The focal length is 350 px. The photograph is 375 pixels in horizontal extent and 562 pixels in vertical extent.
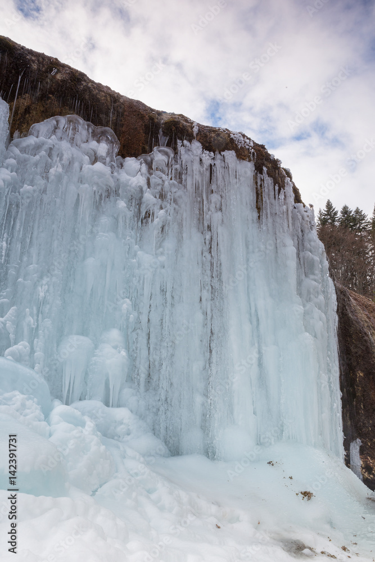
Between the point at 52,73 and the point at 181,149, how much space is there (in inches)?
89.3

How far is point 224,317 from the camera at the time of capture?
5977 millimetres

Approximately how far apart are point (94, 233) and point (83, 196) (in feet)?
1.87

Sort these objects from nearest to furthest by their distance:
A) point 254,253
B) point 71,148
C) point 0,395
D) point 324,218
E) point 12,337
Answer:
point 0,395 → point 12,337 → point 71,148 → point 254,253 → point 324,218

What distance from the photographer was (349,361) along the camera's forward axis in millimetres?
7199

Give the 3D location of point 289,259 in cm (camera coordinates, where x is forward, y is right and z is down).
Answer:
(646, 188, -40)

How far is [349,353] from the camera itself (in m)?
7.25

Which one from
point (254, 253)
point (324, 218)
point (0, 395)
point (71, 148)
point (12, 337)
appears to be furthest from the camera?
point (324, 218)

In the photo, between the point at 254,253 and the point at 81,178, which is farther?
the point at 254,253

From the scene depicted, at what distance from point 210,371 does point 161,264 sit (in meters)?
1.93

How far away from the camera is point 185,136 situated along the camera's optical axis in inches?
245

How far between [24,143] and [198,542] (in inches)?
204

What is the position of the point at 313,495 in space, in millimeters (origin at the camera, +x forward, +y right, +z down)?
(4484, 1605, 2733)

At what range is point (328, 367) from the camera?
652 cm

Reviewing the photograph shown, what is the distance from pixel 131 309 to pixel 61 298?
3.44 feet

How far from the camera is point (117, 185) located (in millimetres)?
5742

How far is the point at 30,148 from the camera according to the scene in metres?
5.06

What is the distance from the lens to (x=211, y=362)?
5805mm

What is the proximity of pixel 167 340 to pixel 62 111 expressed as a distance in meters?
3.91

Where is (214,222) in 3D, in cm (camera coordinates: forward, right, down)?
(627, 48, -104)

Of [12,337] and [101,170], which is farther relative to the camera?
[101,170]

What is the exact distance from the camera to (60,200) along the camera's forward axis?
205 inches

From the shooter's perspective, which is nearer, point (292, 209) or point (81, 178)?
point (81, 178)
